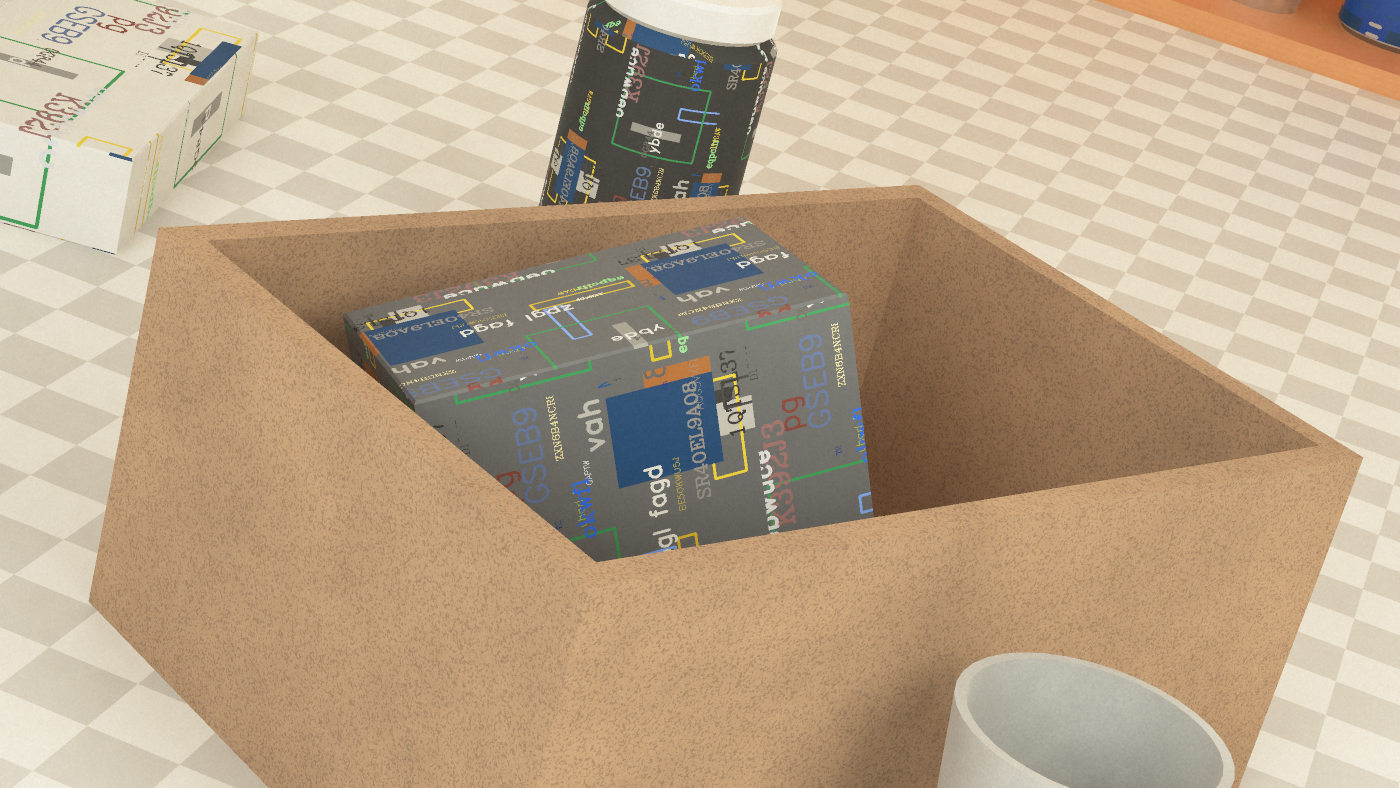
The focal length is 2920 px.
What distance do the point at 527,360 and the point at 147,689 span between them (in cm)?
14.9

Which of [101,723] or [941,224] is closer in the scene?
[101,723]

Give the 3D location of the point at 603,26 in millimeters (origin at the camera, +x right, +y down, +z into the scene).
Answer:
(-35, -133, 1057)

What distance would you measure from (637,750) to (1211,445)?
26.6cm

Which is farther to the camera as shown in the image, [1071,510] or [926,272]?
[926,272]

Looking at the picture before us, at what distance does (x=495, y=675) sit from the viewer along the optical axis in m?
0.706

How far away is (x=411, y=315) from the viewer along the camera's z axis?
817 mm

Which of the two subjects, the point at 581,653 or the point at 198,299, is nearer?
the point at 581,653

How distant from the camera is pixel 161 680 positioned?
2.700ft

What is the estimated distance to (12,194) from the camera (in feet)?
3.530

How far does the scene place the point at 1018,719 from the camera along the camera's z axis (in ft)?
2.532

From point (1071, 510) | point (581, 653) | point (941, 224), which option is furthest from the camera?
point (941, 224)

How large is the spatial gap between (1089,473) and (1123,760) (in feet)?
0.607

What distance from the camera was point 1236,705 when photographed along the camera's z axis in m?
0.895

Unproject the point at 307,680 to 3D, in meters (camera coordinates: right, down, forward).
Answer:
(-0.103, 0.075, 0.769)

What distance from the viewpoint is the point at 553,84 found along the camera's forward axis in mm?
1388

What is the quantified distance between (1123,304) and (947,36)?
37.1 centimetres

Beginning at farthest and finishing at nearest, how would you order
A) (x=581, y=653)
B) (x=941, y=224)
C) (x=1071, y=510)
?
(x=941, y=224), (x=1071, y=510), (x=581, y=653)

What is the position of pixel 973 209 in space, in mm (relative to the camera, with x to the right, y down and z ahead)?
(129, -87, 1375)

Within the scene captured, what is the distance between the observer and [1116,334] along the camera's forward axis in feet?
3.049

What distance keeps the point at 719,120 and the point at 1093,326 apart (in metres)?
0.189

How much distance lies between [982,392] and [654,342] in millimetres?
227

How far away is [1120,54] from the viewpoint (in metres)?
1.695
